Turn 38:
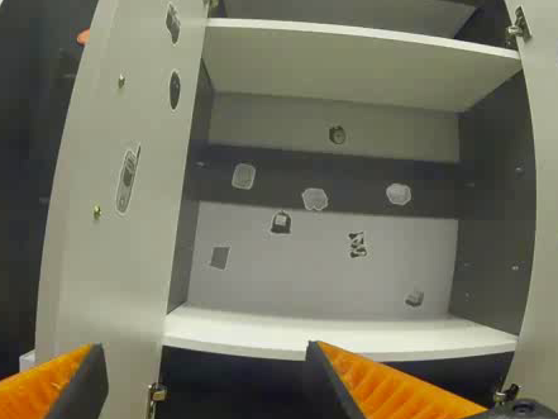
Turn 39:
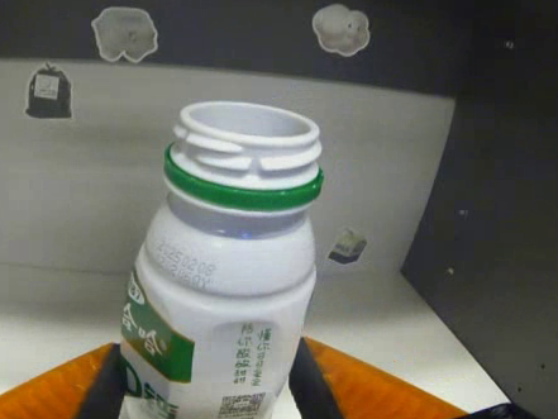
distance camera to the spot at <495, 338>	28.0 centimetres
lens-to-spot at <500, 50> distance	27.0 centimetres
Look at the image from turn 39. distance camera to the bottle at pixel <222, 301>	8.7 centimetres
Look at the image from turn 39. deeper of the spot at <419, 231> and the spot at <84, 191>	the spot at <419, 231>
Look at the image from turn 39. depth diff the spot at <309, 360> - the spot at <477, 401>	-11.5 centimetres
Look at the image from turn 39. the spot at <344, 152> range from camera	33.1 centimetres
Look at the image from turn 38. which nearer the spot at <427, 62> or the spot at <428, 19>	the spot at <427, 62>
